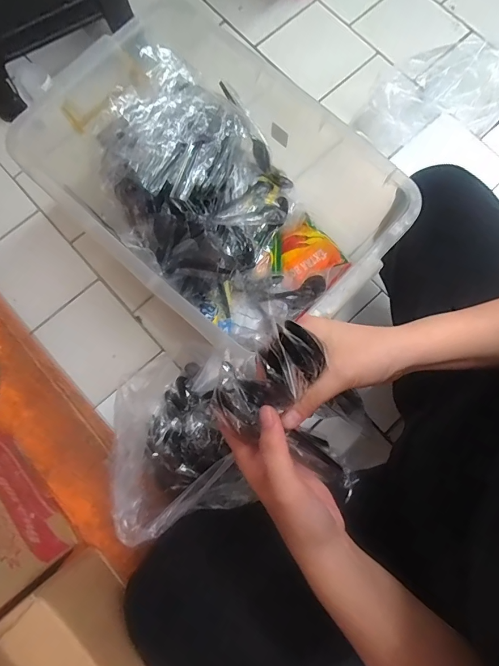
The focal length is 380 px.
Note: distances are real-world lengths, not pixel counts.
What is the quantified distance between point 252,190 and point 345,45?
0.496m

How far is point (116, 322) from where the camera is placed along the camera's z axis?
755mm

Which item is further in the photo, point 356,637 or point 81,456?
point 81,456

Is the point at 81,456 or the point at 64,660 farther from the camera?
the point at 81,456

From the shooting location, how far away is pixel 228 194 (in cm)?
67.1

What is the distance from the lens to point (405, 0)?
0.892 m

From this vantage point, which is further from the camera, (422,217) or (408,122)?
(408,122)

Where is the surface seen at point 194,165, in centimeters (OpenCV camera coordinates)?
(-8.7, -26.3, 60.7)

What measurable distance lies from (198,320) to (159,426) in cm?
25.3

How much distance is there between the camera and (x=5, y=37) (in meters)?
0.699

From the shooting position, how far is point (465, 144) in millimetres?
822

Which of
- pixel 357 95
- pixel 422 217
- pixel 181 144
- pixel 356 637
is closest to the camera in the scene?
pixel 356 637

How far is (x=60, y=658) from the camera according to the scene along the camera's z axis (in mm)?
360

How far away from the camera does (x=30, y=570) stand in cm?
39.8

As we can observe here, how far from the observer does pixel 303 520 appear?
0.254m

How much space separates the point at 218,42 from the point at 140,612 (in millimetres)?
758

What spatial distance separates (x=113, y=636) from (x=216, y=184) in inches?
24.60

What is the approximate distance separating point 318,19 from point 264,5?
143mm

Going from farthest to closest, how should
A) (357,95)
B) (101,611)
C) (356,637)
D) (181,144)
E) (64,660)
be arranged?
(357,95), (181,144), (101,611), (64,660), (356,637)

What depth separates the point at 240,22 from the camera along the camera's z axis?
2.884 ft

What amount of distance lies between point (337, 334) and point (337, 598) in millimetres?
195

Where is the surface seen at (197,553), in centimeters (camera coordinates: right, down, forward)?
(-6.7, 28.3, 47.9)

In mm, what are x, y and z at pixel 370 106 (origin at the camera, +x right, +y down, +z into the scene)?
(235, -438, 751)
